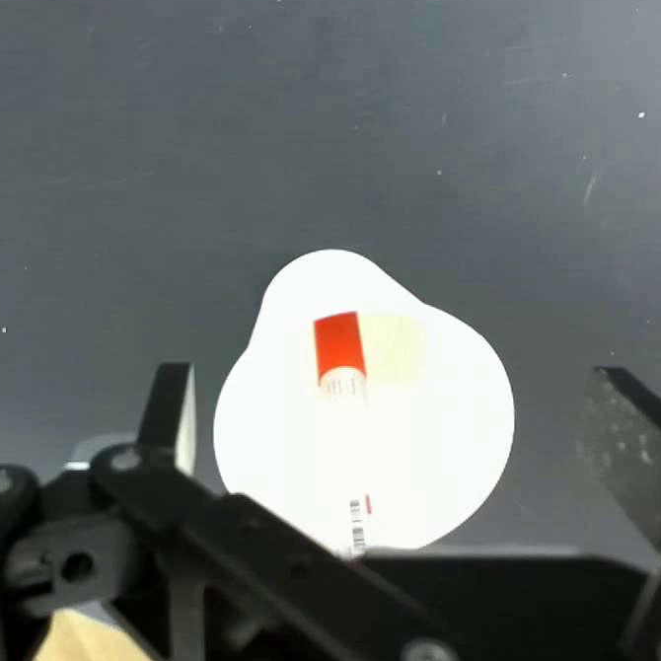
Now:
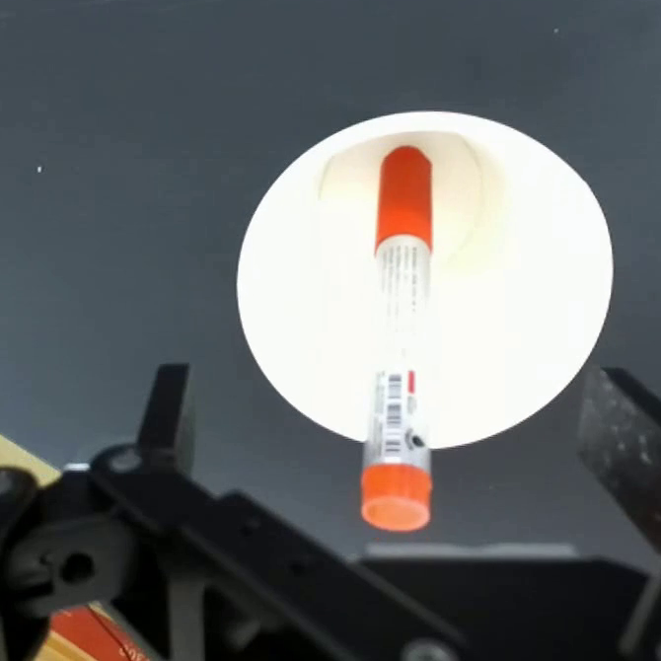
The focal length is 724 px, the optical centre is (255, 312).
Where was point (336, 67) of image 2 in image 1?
[262, 218]
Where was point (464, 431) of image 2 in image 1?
[416, 538]
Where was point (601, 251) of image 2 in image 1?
[501, 386]
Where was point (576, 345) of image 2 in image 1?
[494, 458]
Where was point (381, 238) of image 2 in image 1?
[322, 370]
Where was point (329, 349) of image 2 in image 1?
[293, 477]
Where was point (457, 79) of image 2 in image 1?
[364, 218]
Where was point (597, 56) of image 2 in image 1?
[475, 190]
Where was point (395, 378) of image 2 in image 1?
[354, 503]
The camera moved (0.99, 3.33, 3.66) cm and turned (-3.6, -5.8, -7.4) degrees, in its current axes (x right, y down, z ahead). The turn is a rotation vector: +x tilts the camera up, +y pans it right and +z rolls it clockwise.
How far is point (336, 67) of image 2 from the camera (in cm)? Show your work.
Same point in image 1: (262, 218)
Lens distortion: small
Without the rotation = (262, 218) rotated by (3.6, 5.8, 7.4) degrees = (351, 177)
Parallax in y = 177 - 67 = 110 px
Pixels from centre = 177 - 312 = -135 px
Depth = (focal length × move down - pixels from centre × move ahead) / parallax = (724 × 3.33 - (-135) × 3.66) / 110 = (2410.92 - (-494.1)) / 110 = 2905.02 / 110 = 26.4 cm
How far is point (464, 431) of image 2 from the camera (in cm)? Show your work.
Same point in image 1: (416, 538)
Lens distortion: small
Without the rotation = (416, 538) rotated by (3.6, 5.8, 7.4) degrees = (463, 518)
Parallax in y = 518 - 431 = 87 px
Pixels from centre = 518 - 312 = 206 px
Depth = (focal length × move down - pixels from centre × move ahead) / parallax = (724 × 3.33 - 206 × 3.66) / 87 = (2410.92 - 753.96) / 87 = 1656.96 / 87 = 19.0 cm
